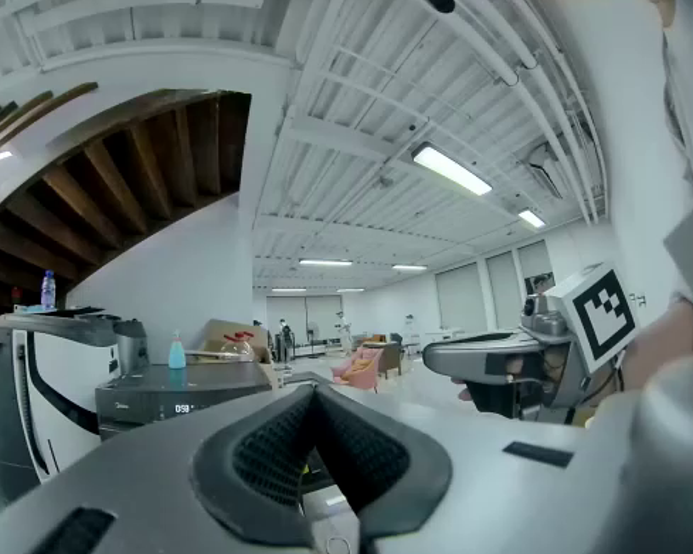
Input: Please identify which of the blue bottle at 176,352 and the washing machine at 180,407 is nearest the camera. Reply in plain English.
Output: From the camera's viewpoint, the closer of the blue bottle at 176,352 and the washing machine at 180,407 is the washing machine.
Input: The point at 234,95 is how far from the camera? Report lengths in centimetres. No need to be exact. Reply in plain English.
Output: The depth of the point at 234,95 is 110cm.
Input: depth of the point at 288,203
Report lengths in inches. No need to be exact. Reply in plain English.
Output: The distance between the lens and the point at 288,203 is 108in.
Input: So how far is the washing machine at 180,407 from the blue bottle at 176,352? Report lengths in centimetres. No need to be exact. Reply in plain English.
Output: As the crow flies, the washing machine at 180,407 to the blue bottle at 176,352 is 46cm.
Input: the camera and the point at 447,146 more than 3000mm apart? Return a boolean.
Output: false
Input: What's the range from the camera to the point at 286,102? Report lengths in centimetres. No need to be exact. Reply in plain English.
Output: The range from the camera to the point at 286,102 is 113cm.
